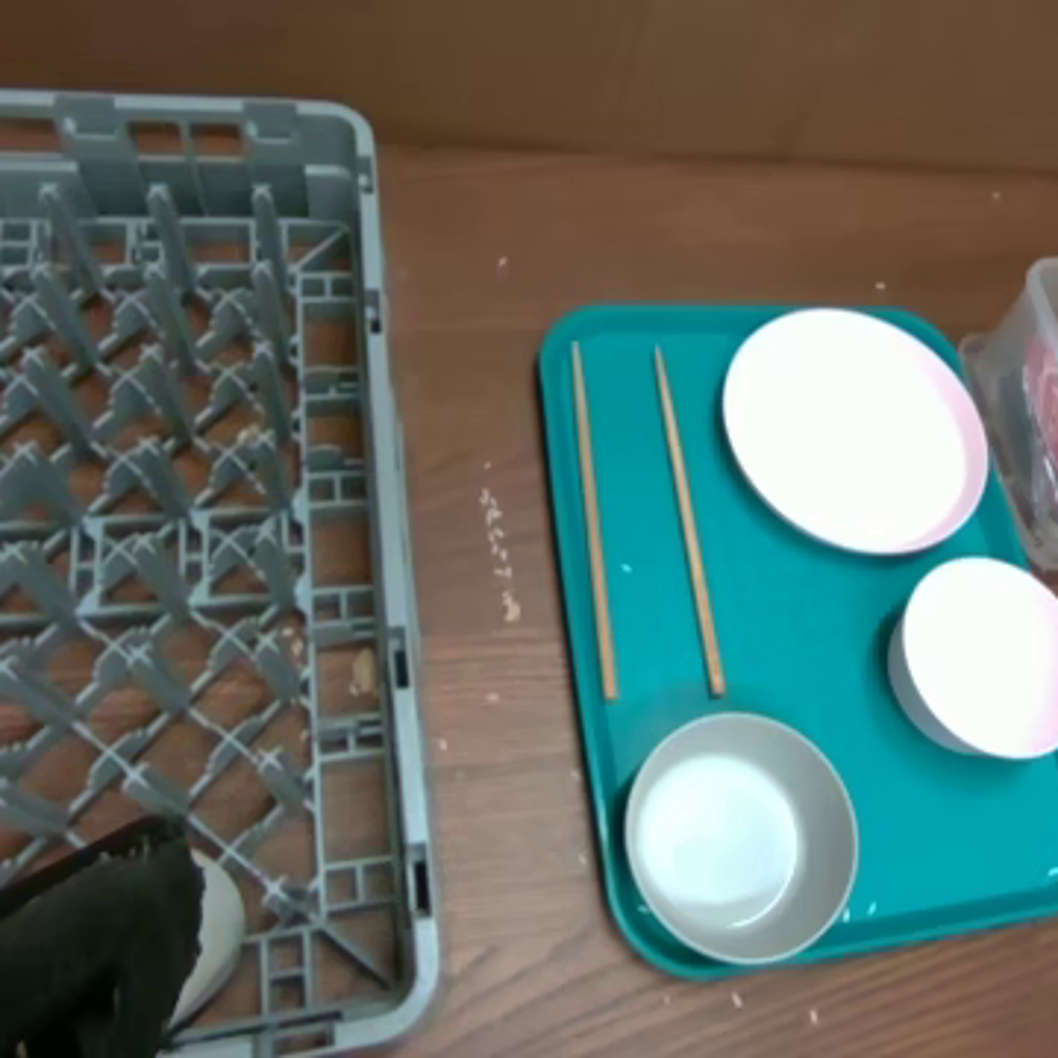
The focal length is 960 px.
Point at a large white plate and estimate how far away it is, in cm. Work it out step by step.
Position in the image: (847, 409)
Opposite edges: (730, 368), (980, 493)
Apparent size = √((980 − 730)² + (493 − 368)²) = 280 px
Physical size ≈ 18.5 cm
Depth = focal length × physical size ÷ apparent size = 960 × 18.5 ÷ 280 = 63.4 cm
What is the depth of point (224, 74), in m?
0.613
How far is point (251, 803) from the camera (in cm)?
47.0
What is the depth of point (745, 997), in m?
0.488
